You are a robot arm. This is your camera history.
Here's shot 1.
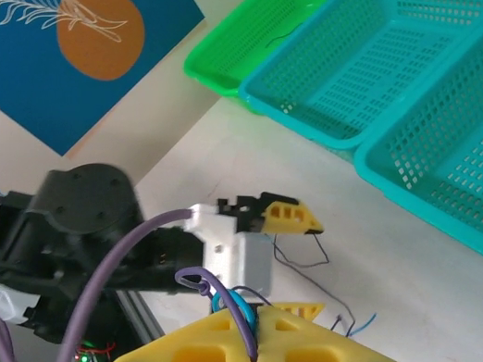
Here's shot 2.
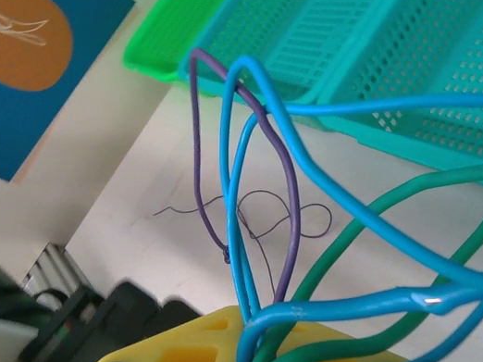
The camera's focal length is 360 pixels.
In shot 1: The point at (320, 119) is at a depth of 60 cm.
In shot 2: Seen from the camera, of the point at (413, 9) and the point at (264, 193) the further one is the point at (264, 193).
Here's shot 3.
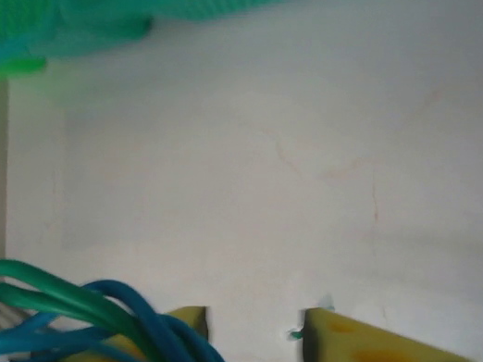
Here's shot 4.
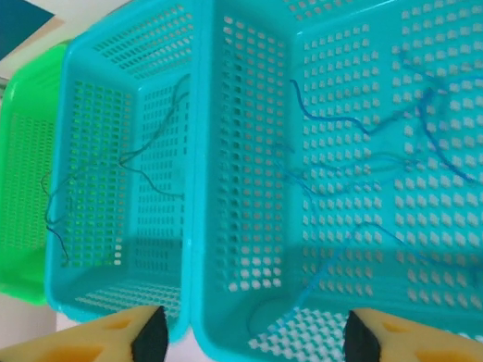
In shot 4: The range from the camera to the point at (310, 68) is 37 cm.
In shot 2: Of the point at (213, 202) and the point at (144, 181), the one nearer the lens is the point at (213, 202).
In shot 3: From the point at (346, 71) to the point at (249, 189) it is 11 cm.
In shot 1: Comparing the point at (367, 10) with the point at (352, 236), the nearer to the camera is the point at (352, 236).
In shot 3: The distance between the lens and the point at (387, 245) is 21 cm.
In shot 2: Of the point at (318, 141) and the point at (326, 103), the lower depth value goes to the point at (326, 103).
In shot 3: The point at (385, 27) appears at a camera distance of 22 cm.
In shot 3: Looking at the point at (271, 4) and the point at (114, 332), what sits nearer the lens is the point at (114, 332).
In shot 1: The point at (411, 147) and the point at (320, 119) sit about 21 cm from each other.
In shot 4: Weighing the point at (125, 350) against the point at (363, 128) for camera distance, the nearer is the point at (125, 350).
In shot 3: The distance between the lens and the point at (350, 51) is 23 cm.
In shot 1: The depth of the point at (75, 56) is 67 cm.
